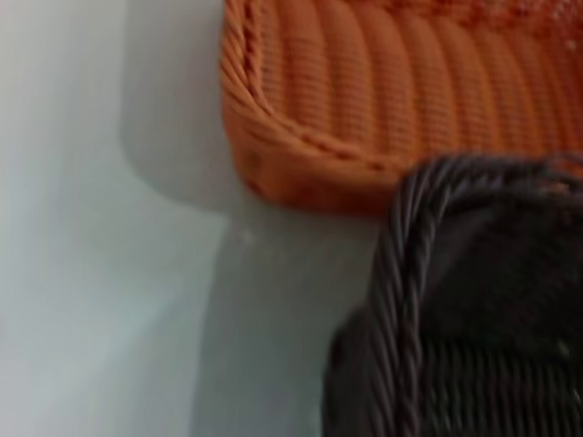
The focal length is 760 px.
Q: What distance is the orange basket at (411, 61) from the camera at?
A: Somewhere near 41.1 centimeters.
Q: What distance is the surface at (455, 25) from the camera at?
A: Somewhere near 44.2 centimeters.
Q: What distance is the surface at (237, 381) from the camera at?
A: Somewhere near 30.1 centimeters.
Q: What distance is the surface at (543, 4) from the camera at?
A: Somewhere near 45.1 centimeters.
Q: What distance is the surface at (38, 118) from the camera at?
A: Somewhere near 33.9 centimeters.
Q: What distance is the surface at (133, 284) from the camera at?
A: Somewhere near 30.9 centimeters.
